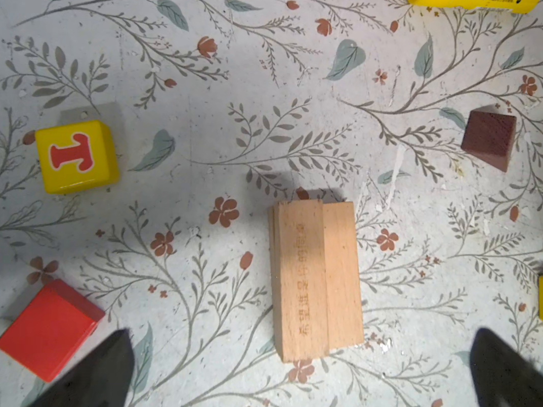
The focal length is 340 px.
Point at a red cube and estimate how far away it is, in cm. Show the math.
Location: (42, 338)
Opposite edges: (25, 308), (76, 350)
Apparent size = √((76 - 25)² + (350 - 308)²) = 66 px
Actual size ≈ 3.0 cm
Distance from the camera = focal length · actual size / apparent size = 340 · 3.0 / 66 = 15.5 cm
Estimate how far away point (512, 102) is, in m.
0.259
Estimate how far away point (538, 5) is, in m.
0.278
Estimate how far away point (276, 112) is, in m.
0.214
